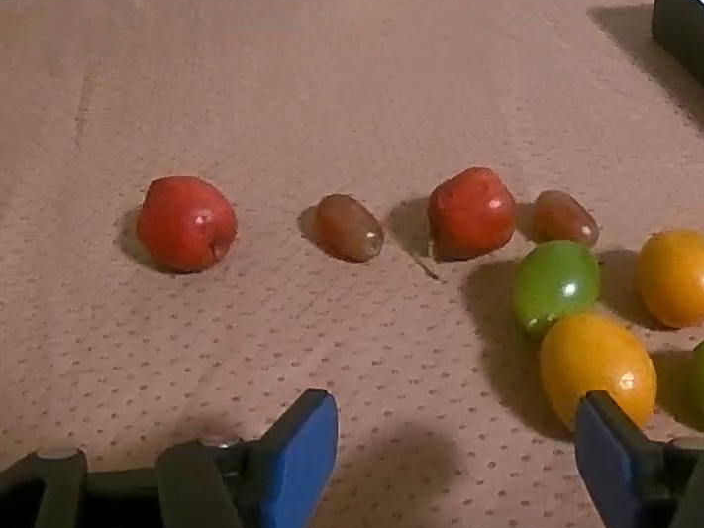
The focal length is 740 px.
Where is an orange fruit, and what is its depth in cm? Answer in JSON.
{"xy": [596, 369], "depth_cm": 19.9}
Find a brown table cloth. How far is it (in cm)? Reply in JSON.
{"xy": [163, 368], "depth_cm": 22.2}
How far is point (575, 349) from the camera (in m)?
0.203
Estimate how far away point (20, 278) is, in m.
0.246
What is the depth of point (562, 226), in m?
0.263
